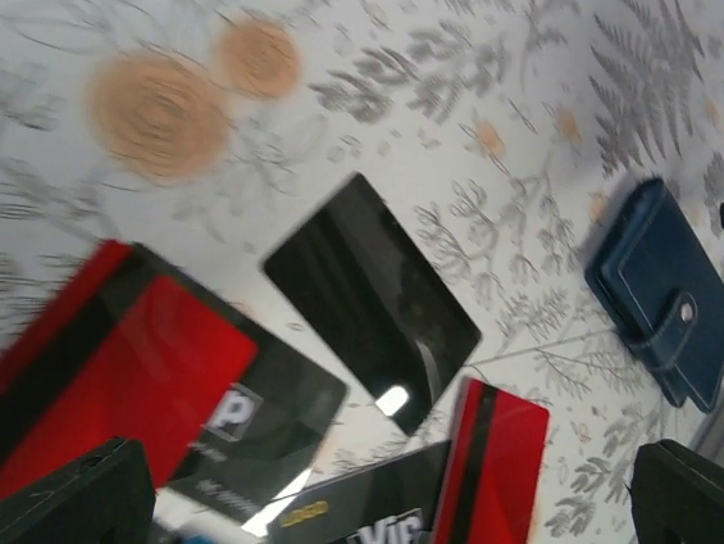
(1) After a top-bottom mirror of this image, would the navy card holder at (654, 280) sit in the right or left half?
Solution: right
(2) To centre the navy card holder at (654, 280) in the shot, which way should the camera pan, right or left?
Solution: right
